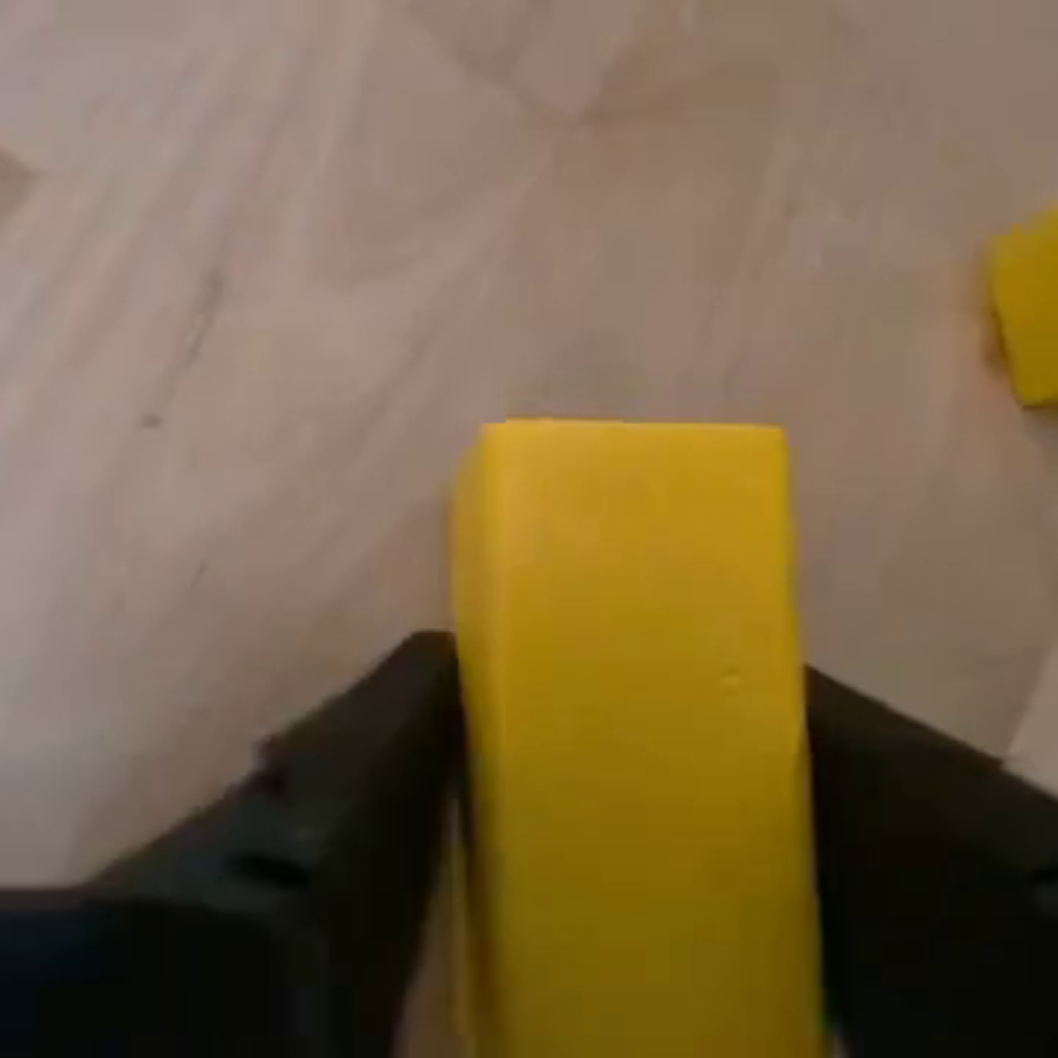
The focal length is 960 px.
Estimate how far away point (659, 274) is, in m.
0.103
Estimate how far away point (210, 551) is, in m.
0.090
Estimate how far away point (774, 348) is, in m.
0.105
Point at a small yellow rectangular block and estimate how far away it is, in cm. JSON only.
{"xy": [627, 706], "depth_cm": 8.2}
